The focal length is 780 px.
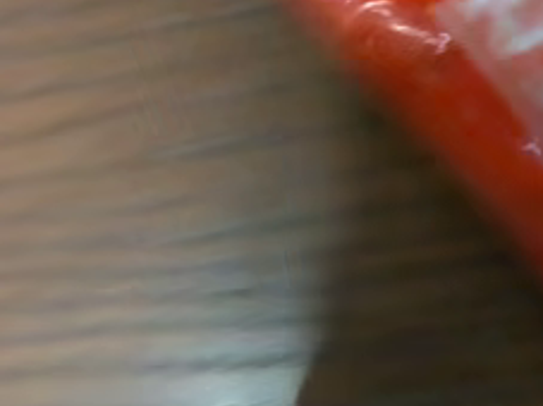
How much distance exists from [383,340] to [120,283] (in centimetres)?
3.7

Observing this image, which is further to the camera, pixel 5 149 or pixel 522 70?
pixel 5 149

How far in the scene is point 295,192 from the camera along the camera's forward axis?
0.339 ft

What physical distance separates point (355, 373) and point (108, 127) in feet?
0.152

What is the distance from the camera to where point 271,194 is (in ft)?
0.342

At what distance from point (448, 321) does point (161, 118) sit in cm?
4.6

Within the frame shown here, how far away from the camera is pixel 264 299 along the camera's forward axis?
0.106 metres

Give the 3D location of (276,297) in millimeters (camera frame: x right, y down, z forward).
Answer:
(1, 13, 105)

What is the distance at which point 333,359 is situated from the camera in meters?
0.104

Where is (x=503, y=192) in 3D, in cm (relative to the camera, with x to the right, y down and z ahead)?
(2.8, -0.1, 9.2)

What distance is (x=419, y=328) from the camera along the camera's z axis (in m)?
0.100

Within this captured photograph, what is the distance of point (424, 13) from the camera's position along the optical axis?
9.2 cm

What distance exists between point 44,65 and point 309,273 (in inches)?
1.76

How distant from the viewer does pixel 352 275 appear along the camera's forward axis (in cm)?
10.2

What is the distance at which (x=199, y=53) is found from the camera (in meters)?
0.106

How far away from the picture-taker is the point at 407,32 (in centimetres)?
9.3

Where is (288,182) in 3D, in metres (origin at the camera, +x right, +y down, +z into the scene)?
(0.003, -0.003, 0.104)

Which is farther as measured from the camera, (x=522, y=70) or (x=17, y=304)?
(x=17, y=304)

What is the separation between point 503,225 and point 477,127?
0.043 feet
